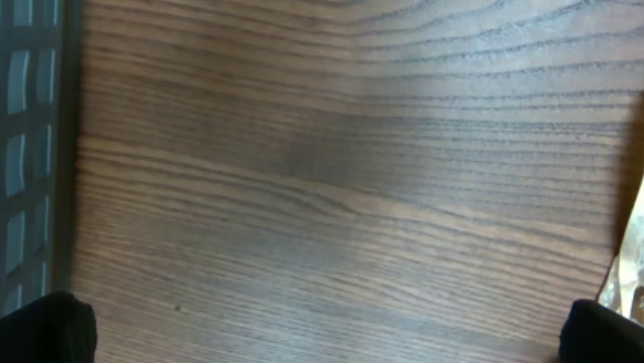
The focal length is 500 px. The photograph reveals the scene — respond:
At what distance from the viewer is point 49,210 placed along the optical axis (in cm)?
25.4

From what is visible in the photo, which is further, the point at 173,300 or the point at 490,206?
the point at 173,300

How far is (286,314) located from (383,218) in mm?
85

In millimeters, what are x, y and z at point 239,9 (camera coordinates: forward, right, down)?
(261, -44, -92)

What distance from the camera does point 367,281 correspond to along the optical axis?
0.30m

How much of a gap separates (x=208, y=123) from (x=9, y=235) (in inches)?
4.36

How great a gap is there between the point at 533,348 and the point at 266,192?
182mm

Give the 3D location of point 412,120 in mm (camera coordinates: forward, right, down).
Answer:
(269, 49, -34)

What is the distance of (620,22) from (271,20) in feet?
0.59

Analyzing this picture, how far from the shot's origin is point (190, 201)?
0.963ft

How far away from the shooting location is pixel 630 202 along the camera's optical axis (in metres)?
0.27

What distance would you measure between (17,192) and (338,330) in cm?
19.0

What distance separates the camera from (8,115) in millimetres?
201

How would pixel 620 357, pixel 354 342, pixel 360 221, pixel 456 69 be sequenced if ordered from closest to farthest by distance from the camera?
pixel 620 357 → pixel 456 69 → pixel 360 221 → pixel 354 342

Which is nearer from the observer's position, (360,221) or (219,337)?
(360,221)

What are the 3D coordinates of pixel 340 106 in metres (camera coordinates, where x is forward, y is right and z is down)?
(0.271, 0.010, -0.041)

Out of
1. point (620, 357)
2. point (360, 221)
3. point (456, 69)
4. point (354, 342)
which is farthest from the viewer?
point (354, 342)

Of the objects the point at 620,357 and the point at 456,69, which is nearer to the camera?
the point at 620,357

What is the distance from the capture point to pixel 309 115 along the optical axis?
27.3 centimetres

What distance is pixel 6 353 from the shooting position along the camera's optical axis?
0.08 metres

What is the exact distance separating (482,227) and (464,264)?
0.079ft

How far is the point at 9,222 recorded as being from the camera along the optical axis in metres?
0.22

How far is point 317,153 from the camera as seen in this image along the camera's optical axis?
0.28 metres
